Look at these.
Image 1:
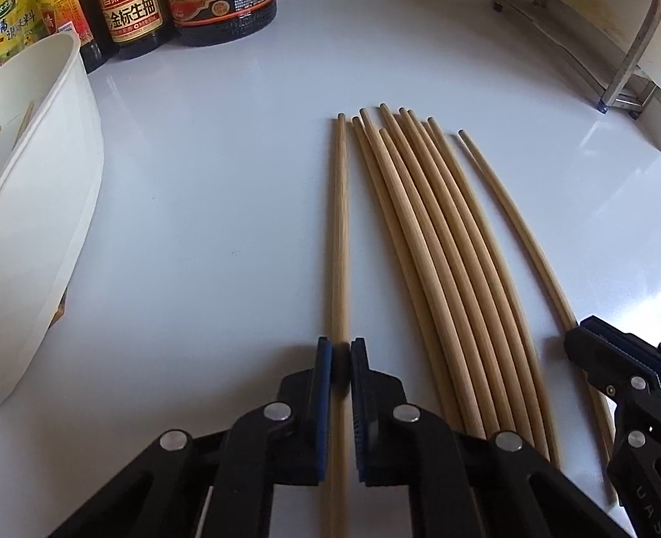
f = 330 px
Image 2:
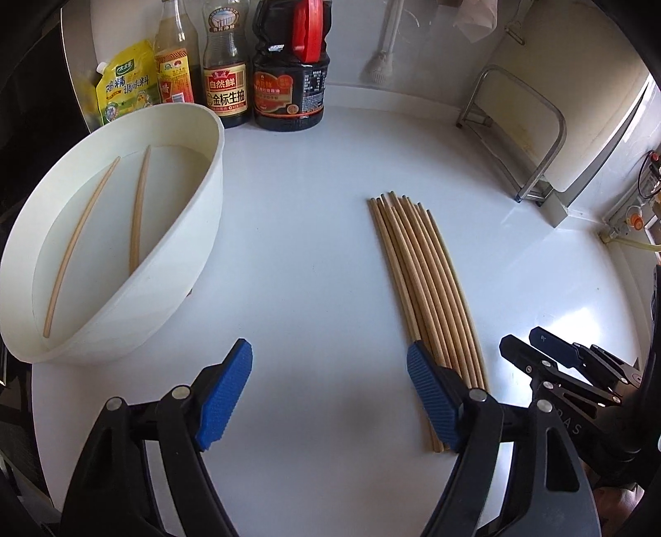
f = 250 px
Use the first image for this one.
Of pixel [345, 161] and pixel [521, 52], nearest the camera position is pixel [345, 161].
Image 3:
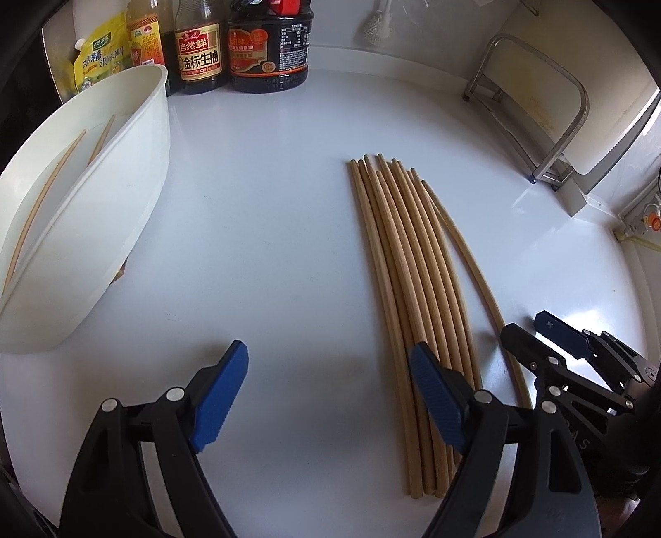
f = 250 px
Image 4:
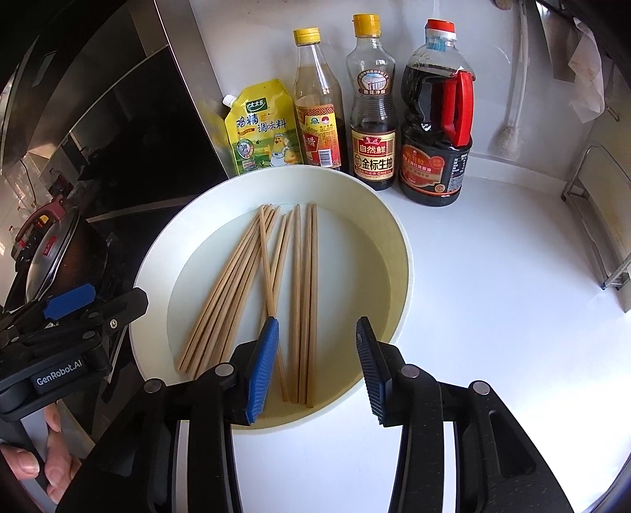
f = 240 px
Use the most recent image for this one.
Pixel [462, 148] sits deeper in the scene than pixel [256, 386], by 0.16 m.
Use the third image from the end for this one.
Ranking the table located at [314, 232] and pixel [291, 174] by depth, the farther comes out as pixel [291, 174].
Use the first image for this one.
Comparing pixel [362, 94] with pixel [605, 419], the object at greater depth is pixel [362, 94].
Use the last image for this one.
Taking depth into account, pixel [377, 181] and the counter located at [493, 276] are 0.21 m apart.
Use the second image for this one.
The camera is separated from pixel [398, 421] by 0.15 m.
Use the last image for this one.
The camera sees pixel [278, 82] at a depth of 0.29 m.
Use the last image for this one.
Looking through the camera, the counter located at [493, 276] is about 0.24 m away.
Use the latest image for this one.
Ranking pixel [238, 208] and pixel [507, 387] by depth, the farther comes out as pixel [238, 208].
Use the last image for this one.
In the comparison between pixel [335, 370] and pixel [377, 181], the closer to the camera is pixel [335, 370].
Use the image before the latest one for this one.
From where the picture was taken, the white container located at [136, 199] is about 0.11 m away.
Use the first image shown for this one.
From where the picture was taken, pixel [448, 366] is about 0.12 m away.
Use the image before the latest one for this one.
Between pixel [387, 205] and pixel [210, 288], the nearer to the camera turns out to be pixel [210, 288].
